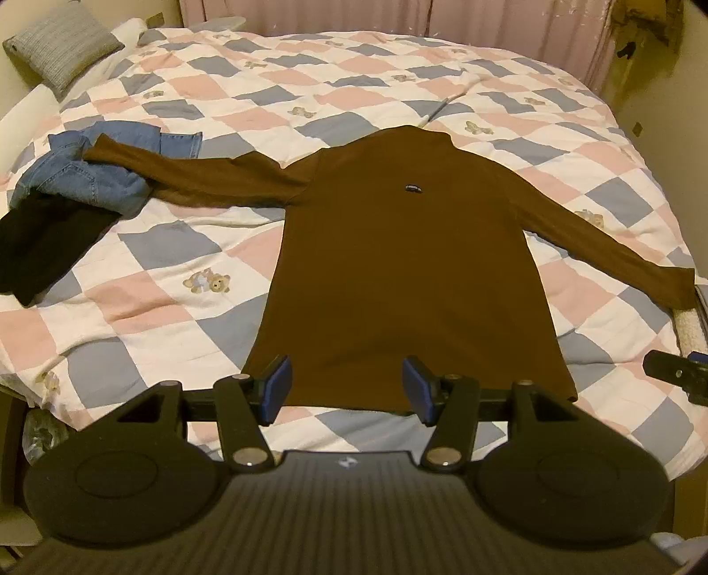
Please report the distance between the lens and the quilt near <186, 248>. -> It's 51.8cm away.
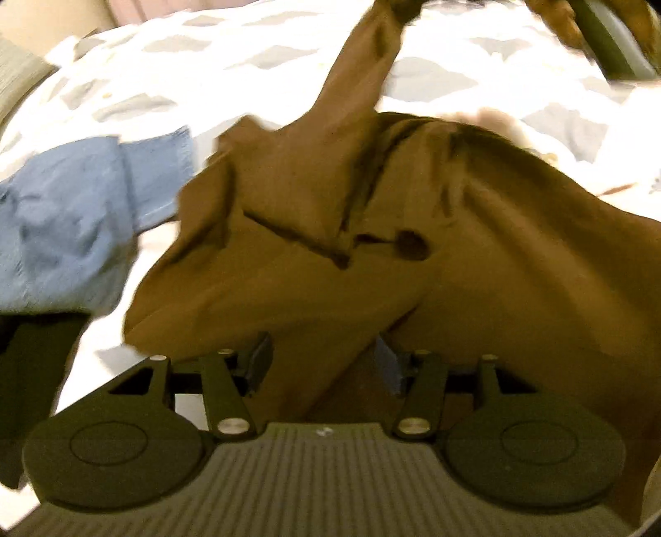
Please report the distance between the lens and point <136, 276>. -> It's 28.6cm away.
